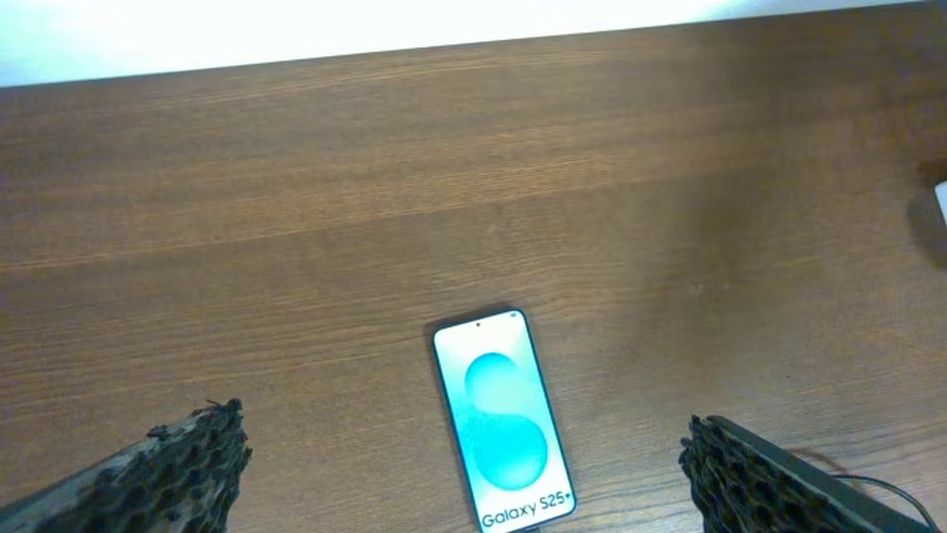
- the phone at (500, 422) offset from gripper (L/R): Right: 2 centimetres
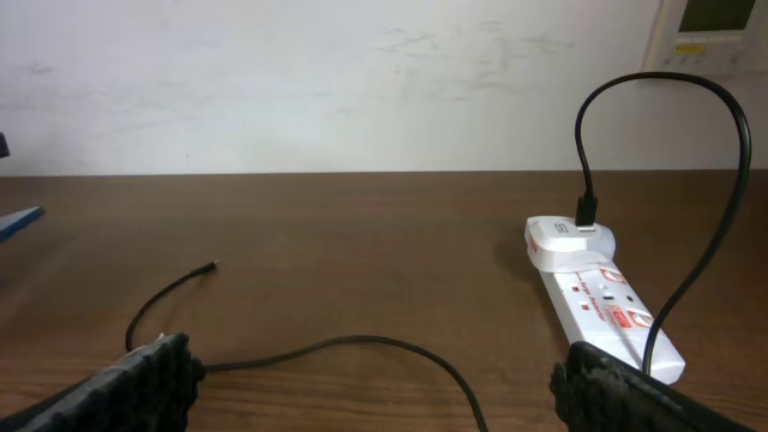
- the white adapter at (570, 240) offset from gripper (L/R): Right: 17 centimetres
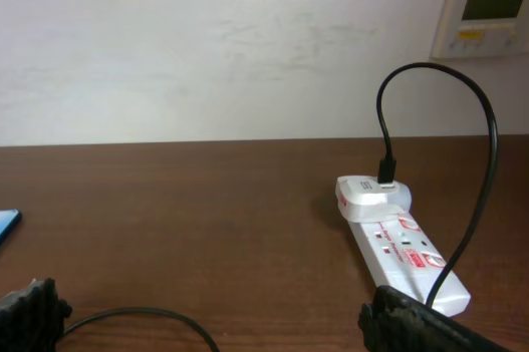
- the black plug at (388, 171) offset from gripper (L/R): Right: 18 centimetres
